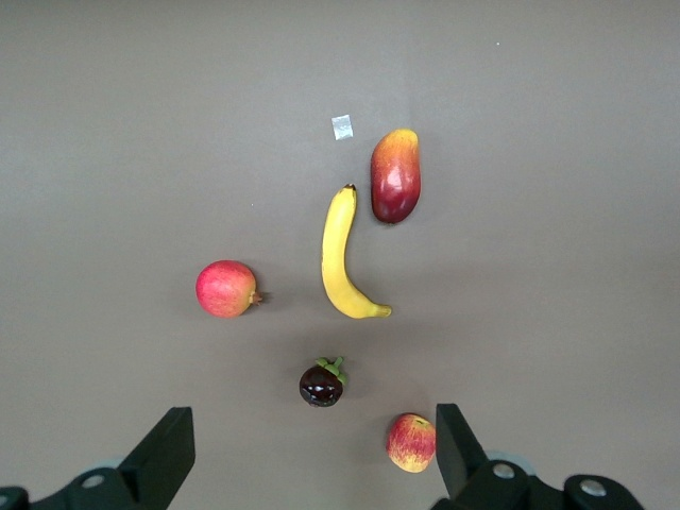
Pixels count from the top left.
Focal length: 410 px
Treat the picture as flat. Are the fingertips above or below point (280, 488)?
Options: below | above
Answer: above
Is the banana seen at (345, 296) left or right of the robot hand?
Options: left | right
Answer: right
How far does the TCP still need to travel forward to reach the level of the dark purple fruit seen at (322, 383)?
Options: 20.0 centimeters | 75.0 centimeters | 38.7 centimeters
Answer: 38.7 centimeters
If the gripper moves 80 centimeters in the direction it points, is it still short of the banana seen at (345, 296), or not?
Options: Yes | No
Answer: No
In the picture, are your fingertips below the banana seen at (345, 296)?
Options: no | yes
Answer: yes
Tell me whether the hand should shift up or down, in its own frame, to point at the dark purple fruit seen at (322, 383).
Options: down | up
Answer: down
